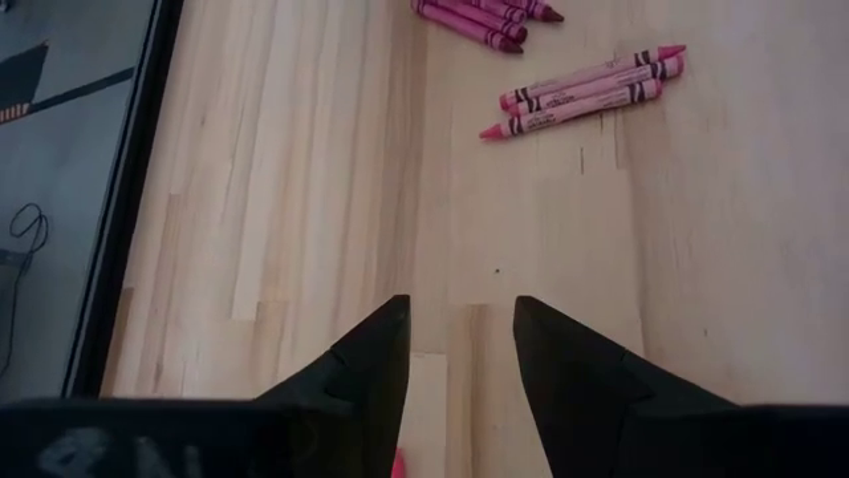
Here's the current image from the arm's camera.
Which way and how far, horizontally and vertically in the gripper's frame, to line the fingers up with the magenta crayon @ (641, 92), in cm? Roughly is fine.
Right: 9cm; up: 5cm.

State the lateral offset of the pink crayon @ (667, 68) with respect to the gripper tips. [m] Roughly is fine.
Right: 0.11m.

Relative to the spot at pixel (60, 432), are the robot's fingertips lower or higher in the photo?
Higher.

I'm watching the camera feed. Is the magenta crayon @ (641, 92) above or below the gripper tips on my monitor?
Above.

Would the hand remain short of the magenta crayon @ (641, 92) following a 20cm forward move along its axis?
No.

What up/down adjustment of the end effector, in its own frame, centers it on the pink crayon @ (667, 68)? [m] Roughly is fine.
Up: 0.06m.

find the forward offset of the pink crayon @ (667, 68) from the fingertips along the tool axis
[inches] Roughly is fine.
5in.

